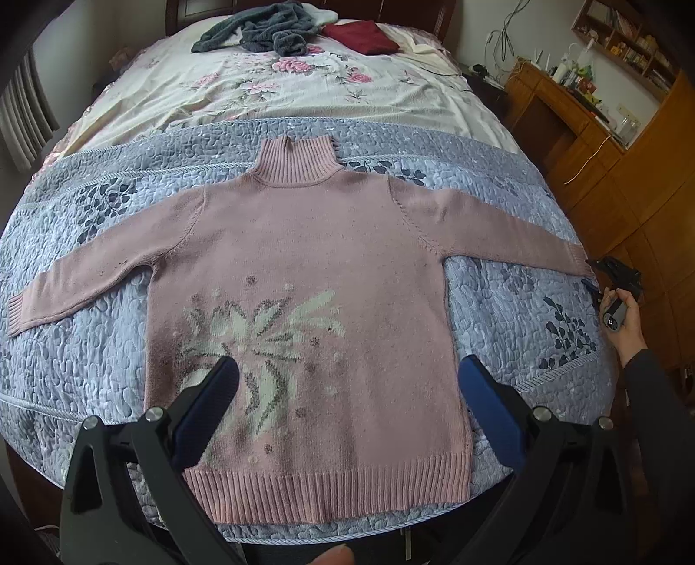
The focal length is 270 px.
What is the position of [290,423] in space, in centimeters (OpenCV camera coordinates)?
(-6.8, 15.9, 27.4)

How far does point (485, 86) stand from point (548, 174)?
724 mm

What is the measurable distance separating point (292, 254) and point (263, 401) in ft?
0.676

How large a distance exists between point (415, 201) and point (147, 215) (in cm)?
48.5

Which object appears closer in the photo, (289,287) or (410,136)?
(289,287)

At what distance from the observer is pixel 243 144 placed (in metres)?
0.502

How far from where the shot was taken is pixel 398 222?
426 millimetres

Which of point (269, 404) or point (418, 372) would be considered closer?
point (269, 404)

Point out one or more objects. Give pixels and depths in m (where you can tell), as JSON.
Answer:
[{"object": "pink knitted sweater", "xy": [305, 279], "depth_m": 0.361}, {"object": "blue-grey quilt", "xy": [87, 331]}, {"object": "floral sheet", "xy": [270, 92], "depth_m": 0.603}, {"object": "folded dark red cloth", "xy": [361, 38]}]

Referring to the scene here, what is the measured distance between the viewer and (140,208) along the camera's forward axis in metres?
0.371

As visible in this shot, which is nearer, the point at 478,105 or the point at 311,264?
the point at 311,264

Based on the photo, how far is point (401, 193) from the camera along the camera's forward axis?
460 millimetres

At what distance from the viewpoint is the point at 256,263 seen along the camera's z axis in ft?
1.192

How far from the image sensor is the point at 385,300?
14.09 inches

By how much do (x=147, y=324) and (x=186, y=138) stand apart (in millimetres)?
431

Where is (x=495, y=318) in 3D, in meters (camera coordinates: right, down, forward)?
(0.230, 0.051, 0.373)

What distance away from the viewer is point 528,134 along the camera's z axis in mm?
1535

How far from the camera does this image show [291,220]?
0.412m
